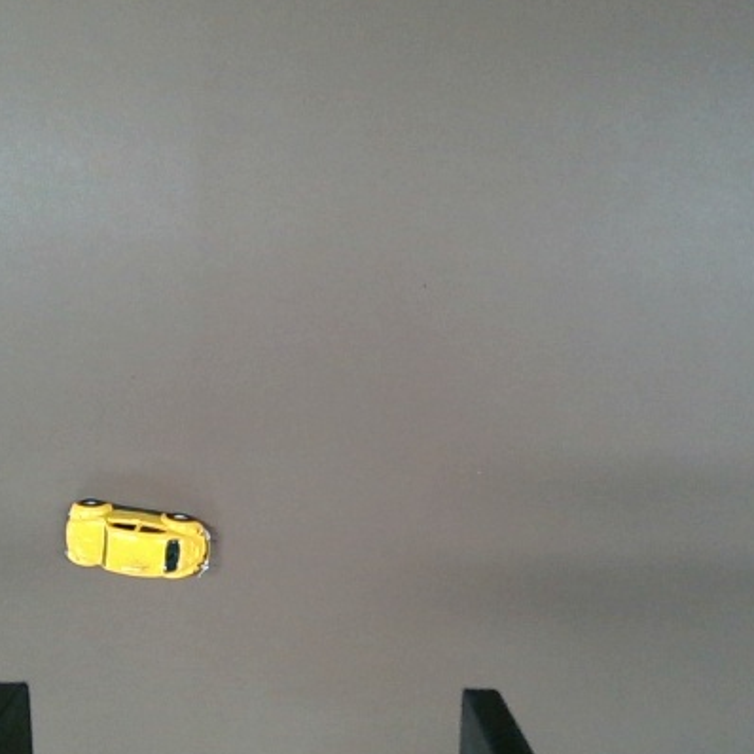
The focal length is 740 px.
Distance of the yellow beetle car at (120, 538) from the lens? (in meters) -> 0.523
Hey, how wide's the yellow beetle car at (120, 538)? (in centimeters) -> 4.7
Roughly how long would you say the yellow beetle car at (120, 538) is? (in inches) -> 4.2
